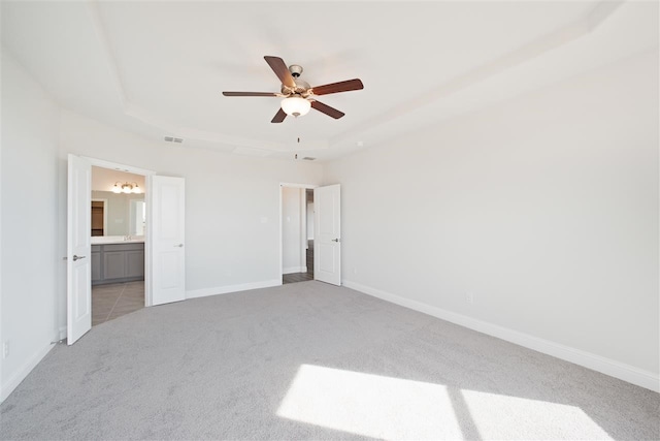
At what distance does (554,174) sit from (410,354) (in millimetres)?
2256

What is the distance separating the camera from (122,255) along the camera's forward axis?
232 inches

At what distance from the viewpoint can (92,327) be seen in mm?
3416

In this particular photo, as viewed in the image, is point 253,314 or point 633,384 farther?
point 253,314

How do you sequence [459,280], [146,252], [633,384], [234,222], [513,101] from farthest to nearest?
1. [234,222]
2. [146,252]
3. [459,280]
4. [513,101]
5. [633,384]

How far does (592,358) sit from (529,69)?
8.57 feet

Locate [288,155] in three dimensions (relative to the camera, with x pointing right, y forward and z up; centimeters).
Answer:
(-81, 534, 126)

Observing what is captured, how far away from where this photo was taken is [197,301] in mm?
4555

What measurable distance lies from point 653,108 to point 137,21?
395 cm

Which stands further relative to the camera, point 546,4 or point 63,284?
point 63,284

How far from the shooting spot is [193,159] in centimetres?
481

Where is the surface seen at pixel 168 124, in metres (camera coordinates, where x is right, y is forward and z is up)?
(-2.30, 3.93, 1.37)

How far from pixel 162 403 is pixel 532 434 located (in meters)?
2.50

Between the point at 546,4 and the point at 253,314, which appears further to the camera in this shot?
the point at 253,314

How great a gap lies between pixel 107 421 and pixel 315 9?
3080 mm

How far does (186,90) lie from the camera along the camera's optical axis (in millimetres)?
2998

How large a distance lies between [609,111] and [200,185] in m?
5.33

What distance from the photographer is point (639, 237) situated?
7.29ft

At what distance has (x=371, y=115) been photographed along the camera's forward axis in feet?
12.3

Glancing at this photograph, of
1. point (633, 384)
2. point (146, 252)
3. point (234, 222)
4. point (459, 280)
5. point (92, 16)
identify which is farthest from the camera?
point (234, 222)

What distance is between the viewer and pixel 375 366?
253cm

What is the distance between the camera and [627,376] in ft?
7.41

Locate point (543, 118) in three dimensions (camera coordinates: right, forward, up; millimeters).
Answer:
(2127, 2740, 1015)
